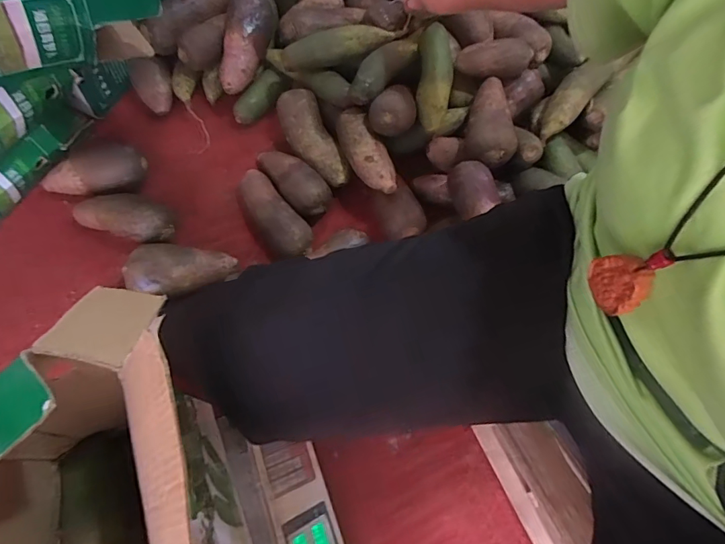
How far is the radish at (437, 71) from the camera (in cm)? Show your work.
Opposite edges: (438, 22), (432, 134)
Real span ≈ 18.8 cm
Apparent span = √((438 - 432)² + (134 - 22)²) = 112 px
Focal length ≈ 450 px
Distance = focal length · real span / apparent span = 450 · 18.8 / 112 = 75.5 cm
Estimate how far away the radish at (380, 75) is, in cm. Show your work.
Opposite edges: (350, 98), (412, 38)
Real span ≈ 14.3 cm
Apparent span = √((412 - 350)² + (98 - 38)²) = 86 px
Distance = focal length · real span / apparent span = 450 · 14.3 / 86 = 74.8 cm
